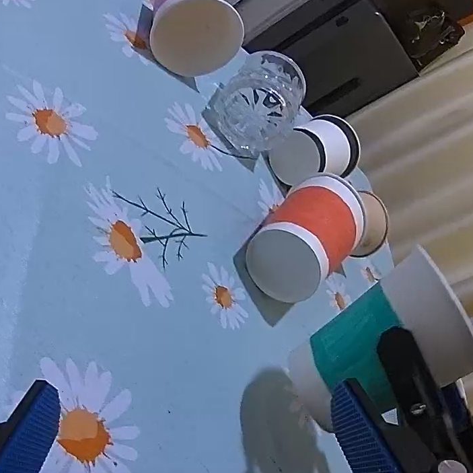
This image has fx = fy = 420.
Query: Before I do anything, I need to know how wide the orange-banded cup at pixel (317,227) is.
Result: 2.3 inches
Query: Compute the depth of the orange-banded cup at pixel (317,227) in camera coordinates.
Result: 10.3 inches
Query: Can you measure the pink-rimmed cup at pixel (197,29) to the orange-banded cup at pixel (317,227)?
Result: 7.1 inches
